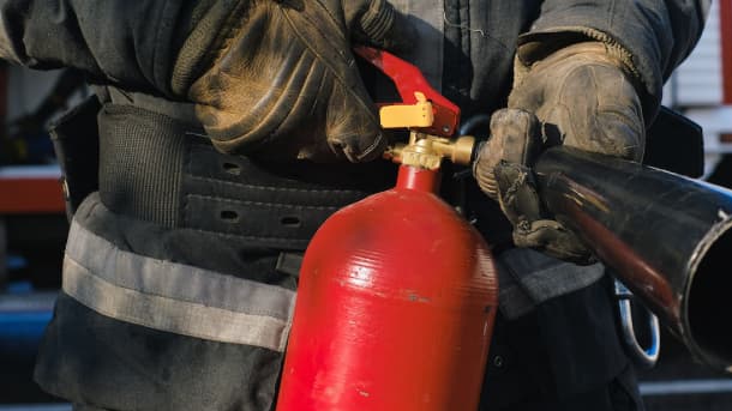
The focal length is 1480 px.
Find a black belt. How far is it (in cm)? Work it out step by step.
Position in the image: (219, 181)
Opposite edges: (101, 159), (389, 186)
Size in the image = √((389 - 101)² + (186 - 159)²) = 289 px
Physical size ≈ 20.6 cm
Distance = focal length · physical size / size in the image = 1480 · 20.6 / 289 = 105.5 cm
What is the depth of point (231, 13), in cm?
96.2
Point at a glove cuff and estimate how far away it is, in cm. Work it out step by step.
Position in the image: (582, 43)
Opposite edges: (519, 37), (658, 96)
Size in the image = √((658 - 519)² + (96 - 37)²) = 151 px
Physical size ≈ 10.5 cm
Distance = focal length · physical size / size in the image = 1480 · 10.5 / 151 = 102.9 cm
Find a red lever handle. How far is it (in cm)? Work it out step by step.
Position in the image: (412, 86)
Opposite edges: (358, 46), (456, 128)
Size in the image = √((456 - 358)² + (128 - 46)²) = 128 px
Physical size ≈ 8.6 cm
Distance = focal length · physical size / size in the image = 1480 · 8.6 / 128 = 99.4 cm
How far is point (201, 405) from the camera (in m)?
1.007
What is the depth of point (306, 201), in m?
1.064
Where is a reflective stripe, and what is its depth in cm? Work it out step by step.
Position in the image: (173, 295)
Opposite edges: (63, 266), (288, 326)
Size in the image = √((288 - 63)² + (326 - 266)²) = 233 px
Physical size ≈ 16.1 cm
Distance = focal length · physical size / size in the image = 1480 · 16.1 / 233 = 102.3 cm
